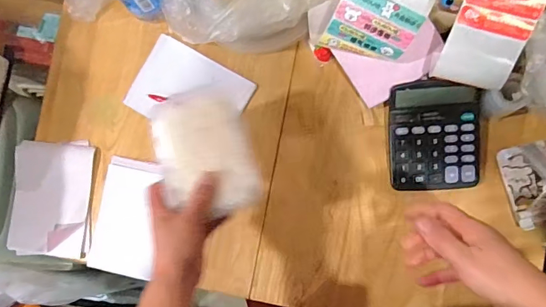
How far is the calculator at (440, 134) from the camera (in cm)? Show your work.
Endpoints: (430, 79), (430, 191)
Actual size ≈ 15.4 cm
Apparent size = 191 - 79 = 112 px
Focal length ≈ 440 px
Distance = focal length * actual size / apparent size = 440 * 15.4 / 112 = 60.5 cm
